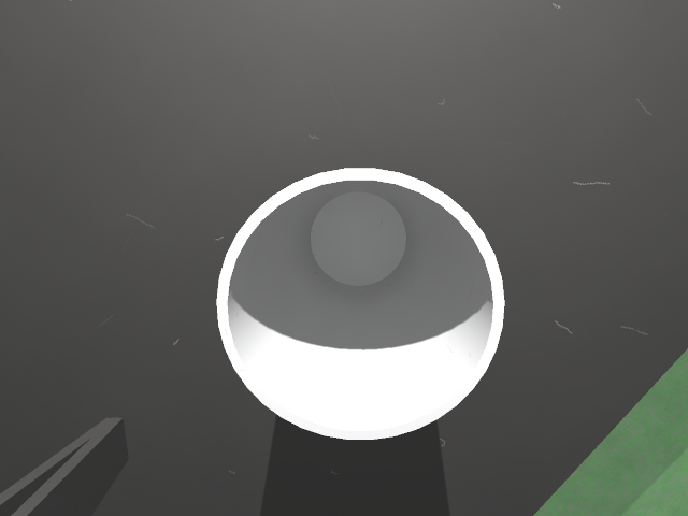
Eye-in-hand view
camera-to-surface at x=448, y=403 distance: 13 cm.
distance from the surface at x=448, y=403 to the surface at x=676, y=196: 18 cm.
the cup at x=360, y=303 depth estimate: 21 cm.
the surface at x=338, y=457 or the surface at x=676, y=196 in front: The surface at x=676, y=196.
